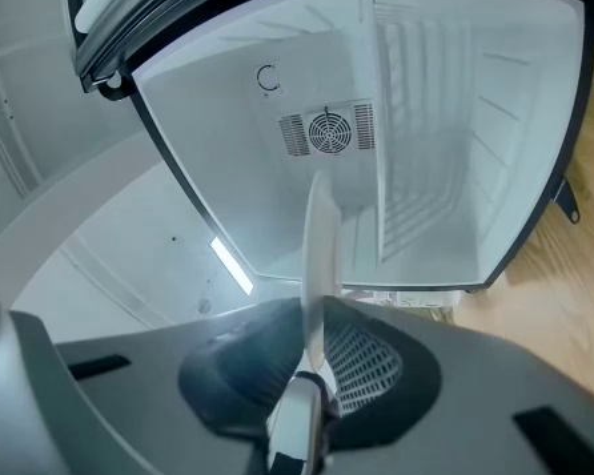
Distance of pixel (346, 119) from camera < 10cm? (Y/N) N
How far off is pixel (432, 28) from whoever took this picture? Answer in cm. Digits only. 16
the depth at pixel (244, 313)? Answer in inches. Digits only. 4
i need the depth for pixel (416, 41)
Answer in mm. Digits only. 179
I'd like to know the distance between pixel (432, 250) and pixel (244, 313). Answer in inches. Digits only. 13
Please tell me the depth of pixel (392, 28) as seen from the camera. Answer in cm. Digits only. 17
